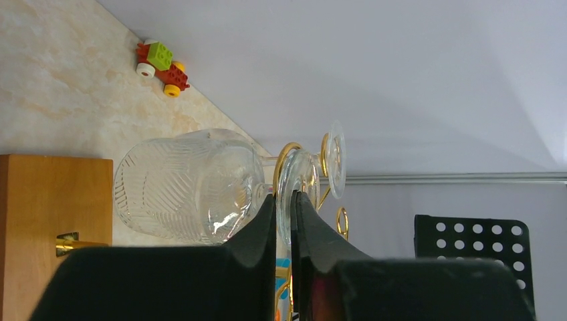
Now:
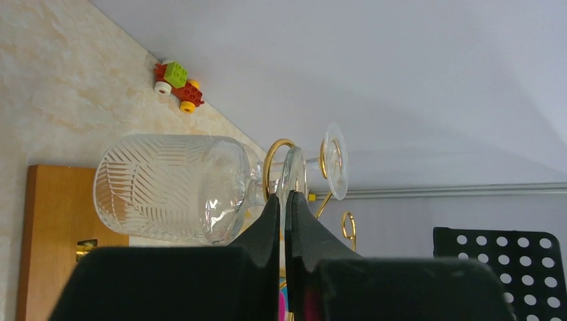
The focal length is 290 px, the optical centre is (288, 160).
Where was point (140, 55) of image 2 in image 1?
[120, 33]
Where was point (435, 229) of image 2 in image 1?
[416, 216]
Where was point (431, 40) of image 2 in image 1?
[427, 32]
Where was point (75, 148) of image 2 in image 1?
[50, 135]
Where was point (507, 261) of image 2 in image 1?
[481, 247]
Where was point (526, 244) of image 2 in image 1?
[499, 231]
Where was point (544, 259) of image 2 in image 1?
[514, 245]
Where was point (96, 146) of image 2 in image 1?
[74, 133]
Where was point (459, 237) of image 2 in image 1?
[438, 224]
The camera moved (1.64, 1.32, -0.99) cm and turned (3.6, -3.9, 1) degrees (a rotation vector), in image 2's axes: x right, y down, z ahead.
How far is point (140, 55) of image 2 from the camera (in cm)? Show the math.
In image 1: (120, 33)
Lens distortion: small
With the camera's turn undone = (120, 33) rotated by (-3.6, 3.9, -1) degrees = (147, 61)
Shift in x = 147 - 140 = 7 px, too small to triangulate
Depth ≈ 48.7 cm
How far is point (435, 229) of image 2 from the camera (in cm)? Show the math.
In image 1: (416, 216)
Lens distortion: small
With the camera's turn undone = (416, 216) rotated by (-3.6, 3.9, -1) degrees = (444, 235)
Shift in x = 444 - 435 = 9 px, too small to triangulate
Depth ≈ 74.7 cm
